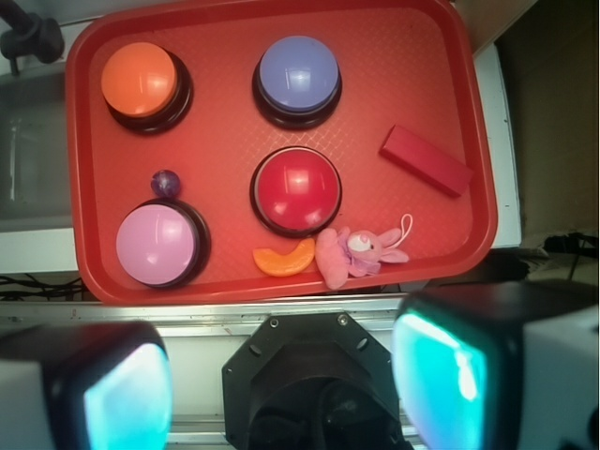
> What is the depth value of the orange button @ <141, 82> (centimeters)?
26.1 centimeters
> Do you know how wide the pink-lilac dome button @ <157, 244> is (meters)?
0.079 meters
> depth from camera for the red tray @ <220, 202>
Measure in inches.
11.7 inches
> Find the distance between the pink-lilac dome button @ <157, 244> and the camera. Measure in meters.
0.261 meters
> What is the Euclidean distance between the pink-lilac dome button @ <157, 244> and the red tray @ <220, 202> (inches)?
2.8 inches
